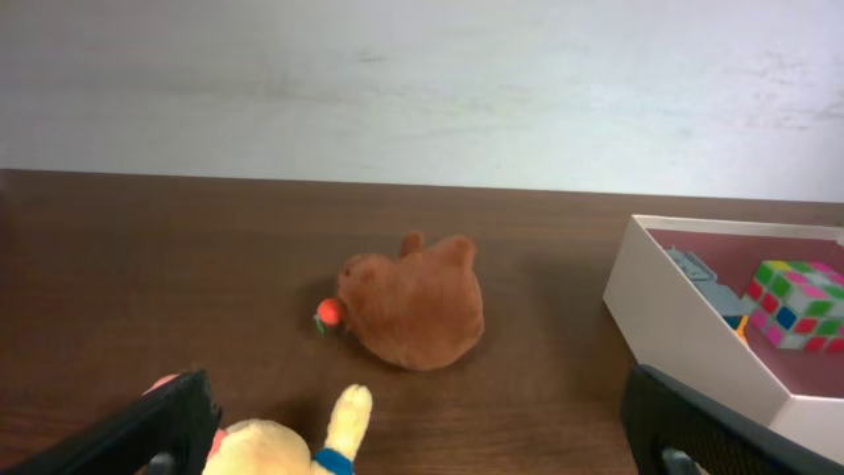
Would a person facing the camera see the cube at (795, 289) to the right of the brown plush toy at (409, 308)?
no
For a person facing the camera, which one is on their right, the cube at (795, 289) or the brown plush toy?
the brown plush toy
